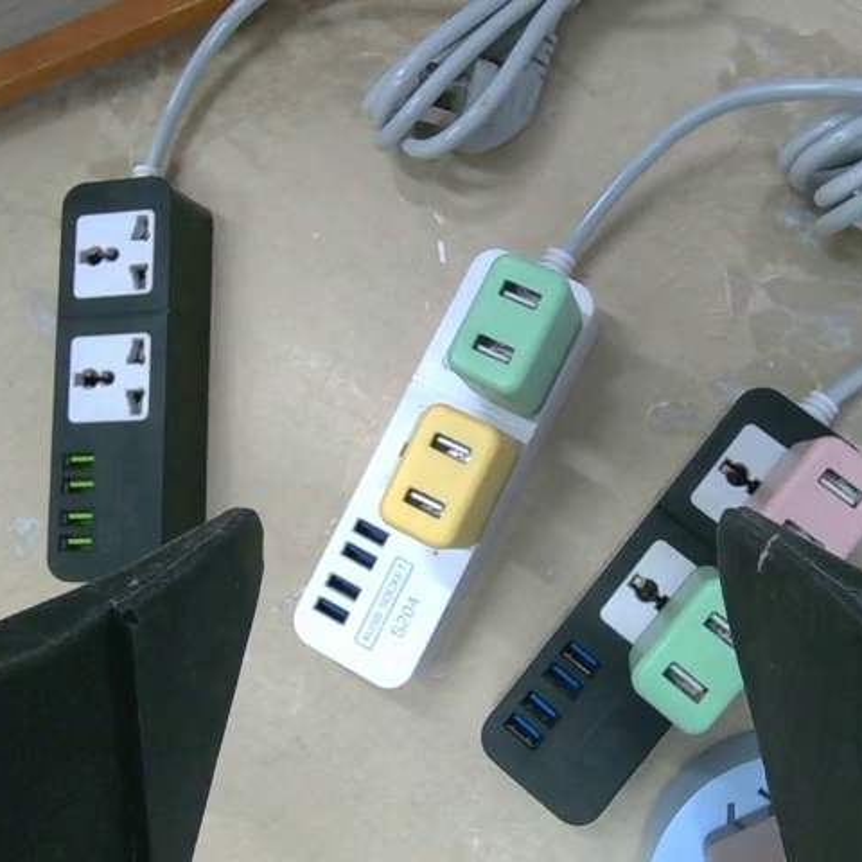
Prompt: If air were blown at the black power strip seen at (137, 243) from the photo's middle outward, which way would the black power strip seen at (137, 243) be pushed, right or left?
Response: left

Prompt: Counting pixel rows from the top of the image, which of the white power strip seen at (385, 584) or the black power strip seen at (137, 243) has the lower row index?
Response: the black power strip

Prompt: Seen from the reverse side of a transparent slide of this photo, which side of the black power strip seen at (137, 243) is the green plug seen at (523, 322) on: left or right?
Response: left

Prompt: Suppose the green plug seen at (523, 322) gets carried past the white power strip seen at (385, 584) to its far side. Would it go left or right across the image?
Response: left

